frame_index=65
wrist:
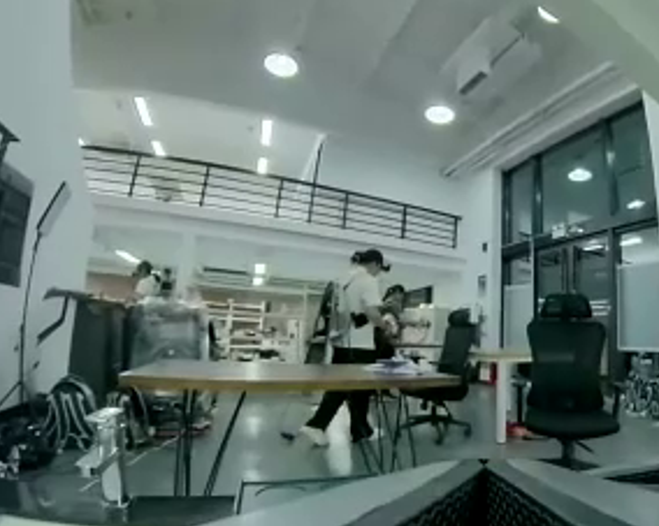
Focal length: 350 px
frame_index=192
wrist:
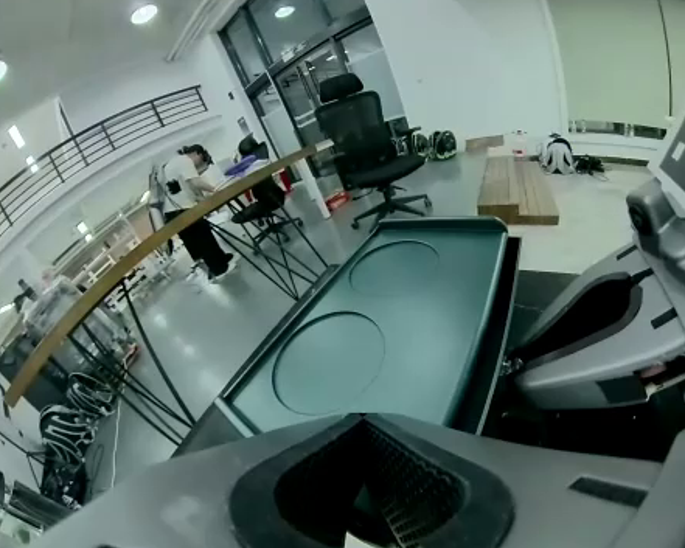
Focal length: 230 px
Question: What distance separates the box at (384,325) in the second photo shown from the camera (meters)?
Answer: about 0.15 metres

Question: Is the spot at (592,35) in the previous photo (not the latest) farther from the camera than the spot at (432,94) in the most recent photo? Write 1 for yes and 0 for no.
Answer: 0

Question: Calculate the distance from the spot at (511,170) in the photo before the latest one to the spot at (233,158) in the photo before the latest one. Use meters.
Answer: about 6.00 metres

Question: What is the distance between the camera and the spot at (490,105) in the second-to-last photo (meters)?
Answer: about 5.79 metres

